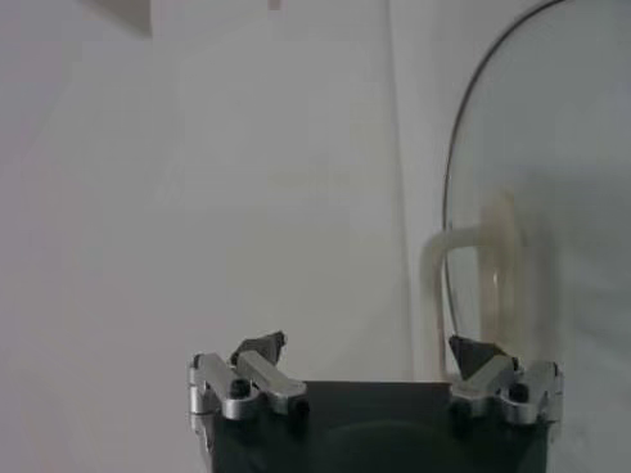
How far off is the cover at (x=608, y=219) from whoever took this picture? Answer in cm.

I'd say 15.8 centimetres.

From this vantage point, how far off is point (x=271, y=139)? Answer in cm.

The camera is 46.0 centimetres from point (x=271, y=139).

Which one is less deep in the scene, point (x=75, y=401) or point (x=614, y=293)?

Point (x=614, y=293) is the nearer one.

Looking at this photo, is point (x=229, y=329) or point (x=76, y=57) farther from where the picture was taken?

The farther one is point (x=229, y=329).

